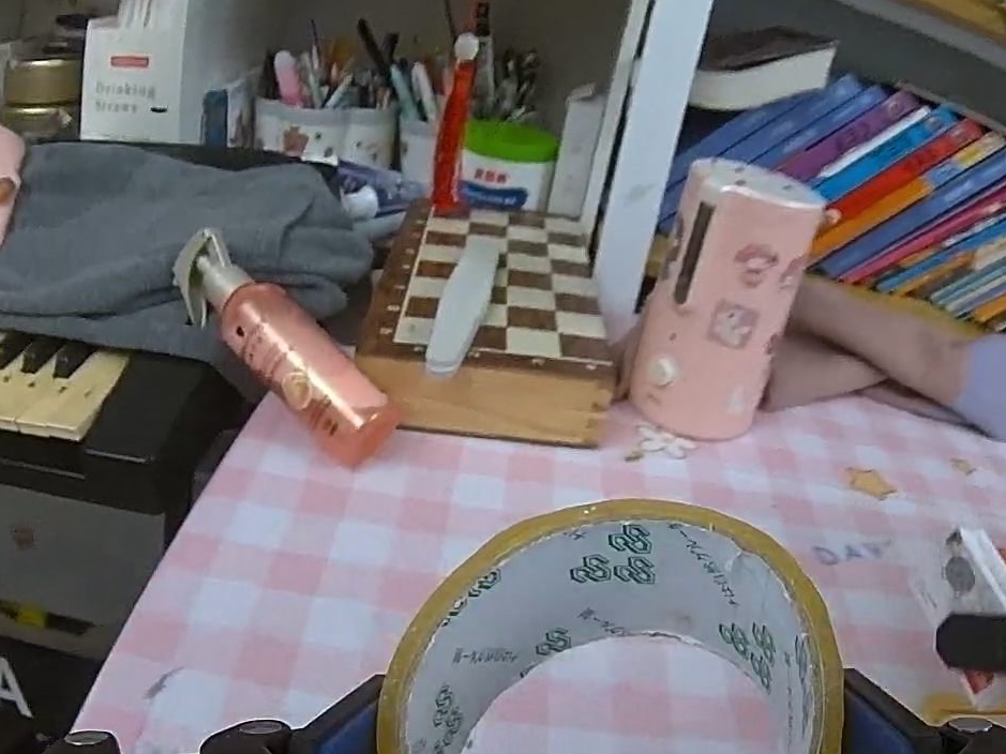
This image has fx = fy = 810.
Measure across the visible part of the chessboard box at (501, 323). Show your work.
True span ≈ 14.1 cm
Endpoints: (369, 310), (606, 334)
Span in the image = √((606 − 369)² + (334 − 310)²) = 238 px
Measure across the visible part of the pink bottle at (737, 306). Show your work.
True span ≈ 7.9 cm
Endpoints: (659, 280), (785, 323)
Span in the image = √((785 − 659)² + (323 − 280)²) = 133 px
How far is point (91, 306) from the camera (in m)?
0.391
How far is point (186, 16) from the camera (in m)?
0.518
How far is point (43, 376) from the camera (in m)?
0.374
